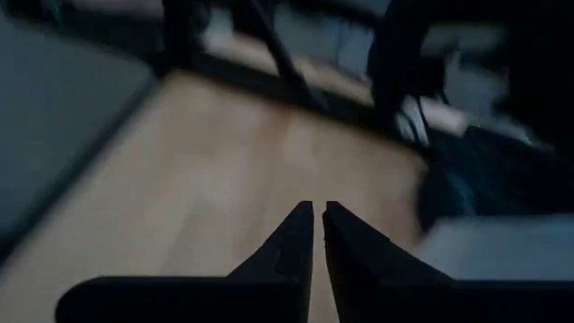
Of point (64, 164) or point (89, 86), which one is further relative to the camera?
point (89, 86)

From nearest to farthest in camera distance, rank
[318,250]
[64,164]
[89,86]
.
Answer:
[318,250] < [64,164] < [89,86]

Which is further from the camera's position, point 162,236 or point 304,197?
point 304,197

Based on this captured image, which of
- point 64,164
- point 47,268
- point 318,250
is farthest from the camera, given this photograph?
point 64,164

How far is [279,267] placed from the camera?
0.201 feet

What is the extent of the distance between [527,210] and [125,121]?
24.05 inches

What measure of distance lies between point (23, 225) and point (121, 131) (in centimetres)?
15.3

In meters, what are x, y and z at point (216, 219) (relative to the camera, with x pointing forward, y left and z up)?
(0.346, 0.080, -0.066)

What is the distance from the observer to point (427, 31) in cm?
13.1

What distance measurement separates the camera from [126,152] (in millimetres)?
378

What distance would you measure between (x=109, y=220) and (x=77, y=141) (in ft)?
0.41

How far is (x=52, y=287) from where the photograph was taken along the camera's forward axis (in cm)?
26.0

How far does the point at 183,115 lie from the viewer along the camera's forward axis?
45.1 centimetres

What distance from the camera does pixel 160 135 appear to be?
411mm

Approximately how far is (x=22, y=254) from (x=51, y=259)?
2.4 cm

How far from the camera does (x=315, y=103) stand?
509mm

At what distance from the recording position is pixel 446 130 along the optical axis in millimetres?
567

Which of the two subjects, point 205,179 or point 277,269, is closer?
point 277,269

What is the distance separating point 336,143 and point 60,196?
1.218 ft

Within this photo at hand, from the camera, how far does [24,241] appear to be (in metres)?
0.28

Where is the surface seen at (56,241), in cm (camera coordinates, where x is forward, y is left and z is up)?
(28.6, 21.8, -7.6)

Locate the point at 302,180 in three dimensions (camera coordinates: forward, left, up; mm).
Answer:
(420, -22, -26)

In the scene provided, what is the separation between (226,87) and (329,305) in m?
0.38
